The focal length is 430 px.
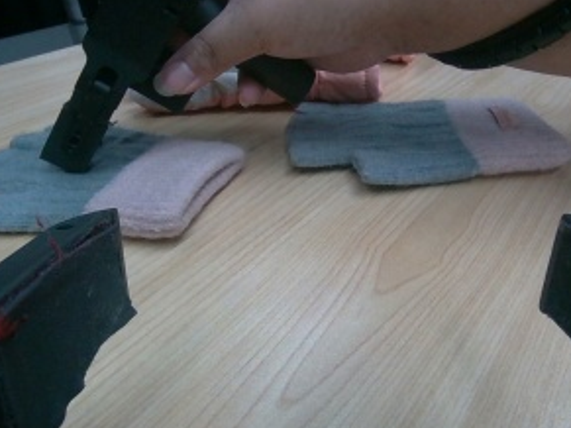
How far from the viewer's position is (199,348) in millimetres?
153

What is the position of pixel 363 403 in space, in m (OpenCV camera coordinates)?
(0.025, 0.060, 0.134)

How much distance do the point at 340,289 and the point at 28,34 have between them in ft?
4.403

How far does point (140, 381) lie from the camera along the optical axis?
14.3cm

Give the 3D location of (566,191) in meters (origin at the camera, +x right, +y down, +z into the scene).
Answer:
(0.149, -0.012, 0.222)

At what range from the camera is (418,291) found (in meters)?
0.170

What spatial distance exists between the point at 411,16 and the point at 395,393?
164 millimetres

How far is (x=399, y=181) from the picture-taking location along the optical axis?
0.223 m

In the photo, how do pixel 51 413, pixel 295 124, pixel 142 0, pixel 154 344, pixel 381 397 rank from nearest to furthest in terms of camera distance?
pixel 51 413 < pixel 381 397 < pixel 154 344 < pixel 142 0 < pixel 295 124

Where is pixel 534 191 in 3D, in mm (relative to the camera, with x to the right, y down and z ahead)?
(133, -12, 223)

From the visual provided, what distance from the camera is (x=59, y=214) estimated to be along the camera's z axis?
0.687ft

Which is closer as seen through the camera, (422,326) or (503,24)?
(422,326)

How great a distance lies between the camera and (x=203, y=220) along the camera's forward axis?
214 millimetres

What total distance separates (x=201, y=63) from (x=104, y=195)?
82mm

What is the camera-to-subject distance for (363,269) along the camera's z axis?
0.181 m

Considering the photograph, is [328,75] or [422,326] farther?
[328,75]

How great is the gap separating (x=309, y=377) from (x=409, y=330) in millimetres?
42

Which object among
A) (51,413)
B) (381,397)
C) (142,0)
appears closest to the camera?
(51,413)

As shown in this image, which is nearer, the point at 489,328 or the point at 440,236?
the point at 489,328

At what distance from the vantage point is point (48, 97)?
0.365 metres

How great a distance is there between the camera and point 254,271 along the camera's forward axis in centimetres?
18.3

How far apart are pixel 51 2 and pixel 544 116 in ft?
4.266

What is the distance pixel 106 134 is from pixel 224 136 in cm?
7.6
